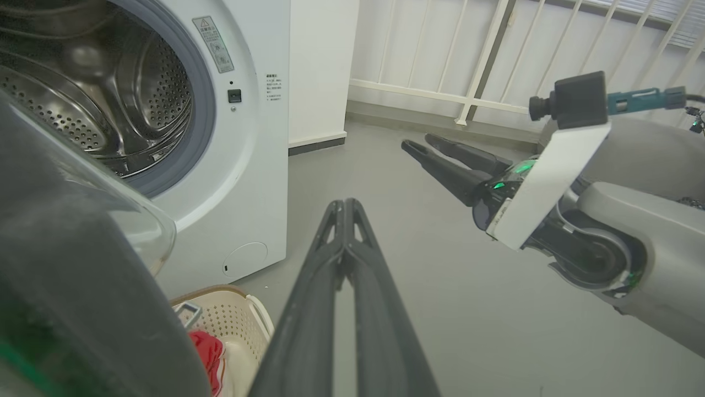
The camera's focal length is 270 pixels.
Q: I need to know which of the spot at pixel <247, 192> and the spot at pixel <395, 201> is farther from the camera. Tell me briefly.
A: It would be the spot at pixel <395, 201>.
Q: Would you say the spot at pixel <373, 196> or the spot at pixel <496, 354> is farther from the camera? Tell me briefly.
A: Looks like the spot at pixel <373, 196>.
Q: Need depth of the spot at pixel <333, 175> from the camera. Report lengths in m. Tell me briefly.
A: About 1.250 meters from the camera.
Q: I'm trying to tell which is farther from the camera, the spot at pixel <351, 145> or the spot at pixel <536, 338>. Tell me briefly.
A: The farther one is the spot at pixel <351, 145>.
